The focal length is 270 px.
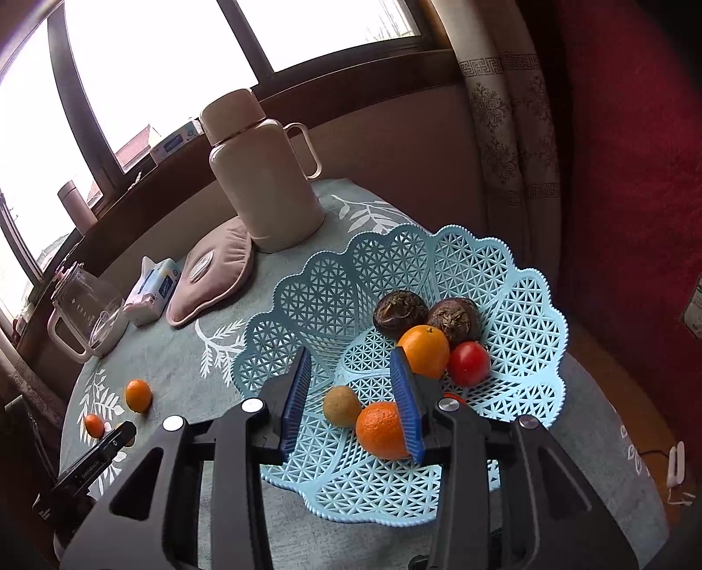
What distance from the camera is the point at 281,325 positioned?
0.711 ft

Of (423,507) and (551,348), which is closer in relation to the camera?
(423,507)

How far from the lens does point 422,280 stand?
0.736 ft

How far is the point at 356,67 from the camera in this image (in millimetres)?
489

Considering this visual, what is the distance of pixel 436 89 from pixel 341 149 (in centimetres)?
34.1

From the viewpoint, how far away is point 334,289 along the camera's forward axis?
0.239 meters

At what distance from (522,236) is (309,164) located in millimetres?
703

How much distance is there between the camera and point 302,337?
0.723 ft

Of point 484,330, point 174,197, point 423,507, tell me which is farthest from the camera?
point 174,197

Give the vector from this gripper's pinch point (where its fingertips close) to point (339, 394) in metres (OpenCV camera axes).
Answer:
(-0.007, 0.033, 0.037)

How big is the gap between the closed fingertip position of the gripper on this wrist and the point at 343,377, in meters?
0.082

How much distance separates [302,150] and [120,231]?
505mm

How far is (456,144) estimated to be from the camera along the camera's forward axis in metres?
0.686

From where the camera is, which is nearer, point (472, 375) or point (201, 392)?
point (472, 375)

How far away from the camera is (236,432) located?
63 mm

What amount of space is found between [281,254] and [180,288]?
0.180m

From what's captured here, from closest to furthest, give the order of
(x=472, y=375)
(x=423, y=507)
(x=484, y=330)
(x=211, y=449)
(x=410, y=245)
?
(x=211, y=449) → (x=423, y=507) → (x=472, y=375) → (x=484, y=330) → (x=410, y=245)

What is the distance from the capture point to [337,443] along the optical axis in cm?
15.7

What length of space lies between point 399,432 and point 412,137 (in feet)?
2.366

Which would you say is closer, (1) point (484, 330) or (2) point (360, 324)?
(1) point (484, 330)

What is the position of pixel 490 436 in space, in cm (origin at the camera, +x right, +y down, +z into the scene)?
(4.4, 4.6, 6.6)

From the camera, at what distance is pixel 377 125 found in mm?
596

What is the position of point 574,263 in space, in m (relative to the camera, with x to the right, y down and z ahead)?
(0.786, -0.085, 0.687)

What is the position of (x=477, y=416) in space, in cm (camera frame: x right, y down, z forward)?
(3.9, 3.9, 6.9)

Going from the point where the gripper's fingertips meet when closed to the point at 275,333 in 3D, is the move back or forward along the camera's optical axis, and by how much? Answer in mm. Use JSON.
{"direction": "forward", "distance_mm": 82}

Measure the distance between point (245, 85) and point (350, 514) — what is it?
2.760 ft

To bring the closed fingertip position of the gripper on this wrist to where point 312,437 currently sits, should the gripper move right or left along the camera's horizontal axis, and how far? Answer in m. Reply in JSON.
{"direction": "left", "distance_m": 0.025}
